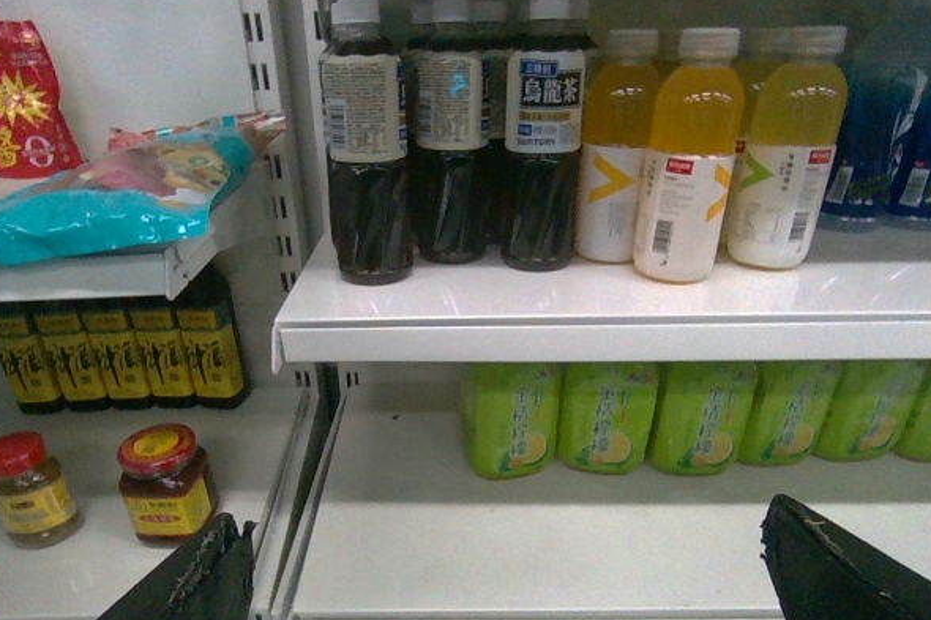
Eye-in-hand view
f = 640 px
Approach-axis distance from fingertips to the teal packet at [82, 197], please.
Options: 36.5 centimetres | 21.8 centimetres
36.5 centimetres

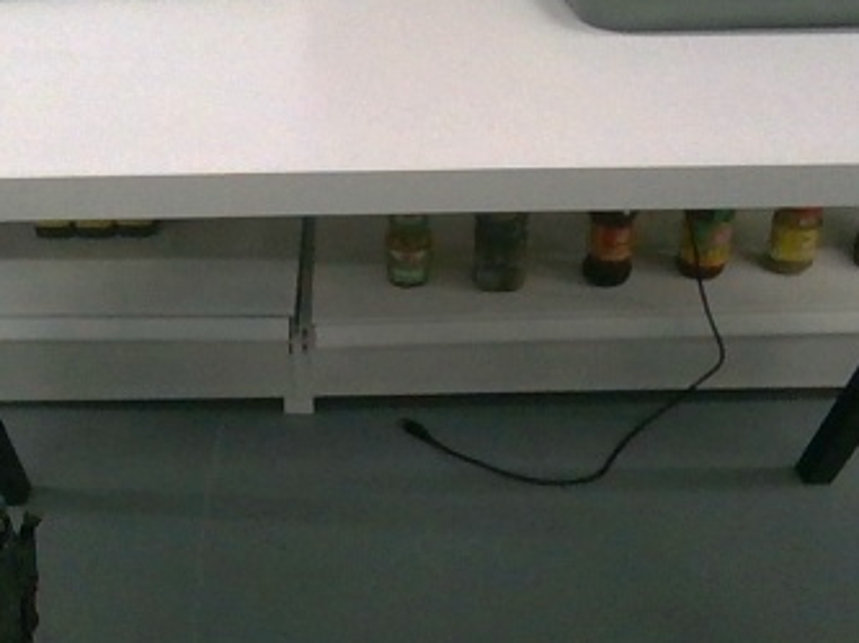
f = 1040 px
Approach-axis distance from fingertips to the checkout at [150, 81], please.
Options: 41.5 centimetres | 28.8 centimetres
41.5 centimetres

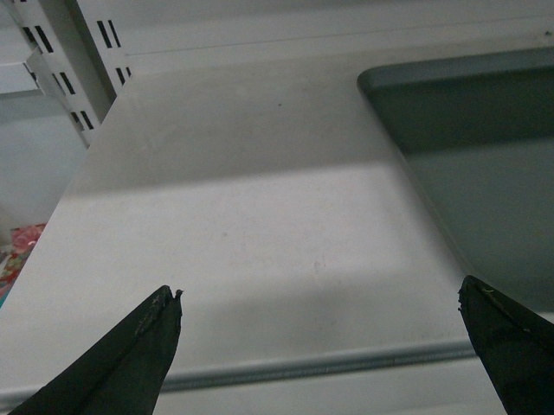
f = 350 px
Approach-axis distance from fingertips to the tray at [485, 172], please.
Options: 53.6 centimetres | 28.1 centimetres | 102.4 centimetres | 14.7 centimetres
14.7 centimetres

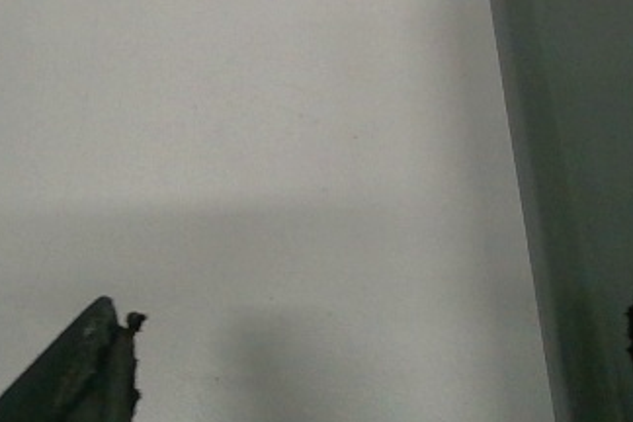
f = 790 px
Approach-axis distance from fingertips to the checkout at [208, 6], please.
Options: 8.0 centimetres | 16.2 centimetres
8.0 centimetres

